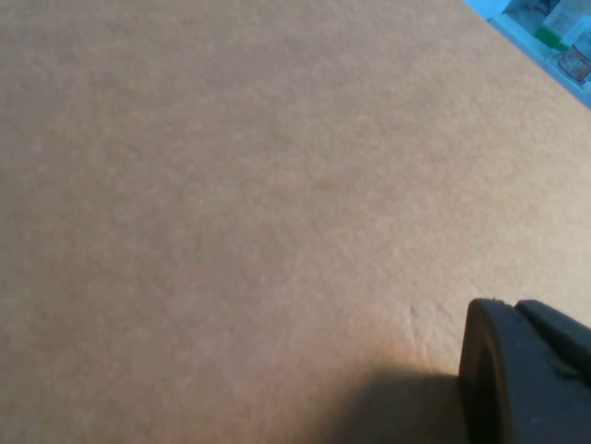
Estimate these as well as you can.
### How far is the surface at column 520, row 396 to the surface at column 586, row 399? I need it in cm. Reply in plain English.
Around 0.9 centimetres.

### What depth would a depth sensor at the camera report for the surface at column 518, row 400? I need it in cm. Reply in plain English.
7.7 centimetres from the camera.

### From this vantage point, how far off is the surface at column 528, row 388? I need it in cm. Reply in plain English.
It's 8.1 centimetres away.

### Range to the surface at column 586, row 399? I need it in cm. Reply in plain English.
Its depth is about 7.9 centimetres.

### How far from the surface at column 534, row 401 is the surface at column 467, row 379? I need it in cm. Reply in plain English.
approx 3.5 centimetres

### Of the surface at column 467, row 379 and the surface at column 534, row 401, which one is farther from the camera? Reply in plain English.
I think the surface at column 467, row 379.

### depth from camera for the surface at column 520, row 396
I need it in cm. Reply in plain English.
7.9 centimetres from the camera.

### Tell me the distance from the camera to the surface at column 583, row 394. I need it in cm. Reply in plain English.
Close to 8.1 centimetres.

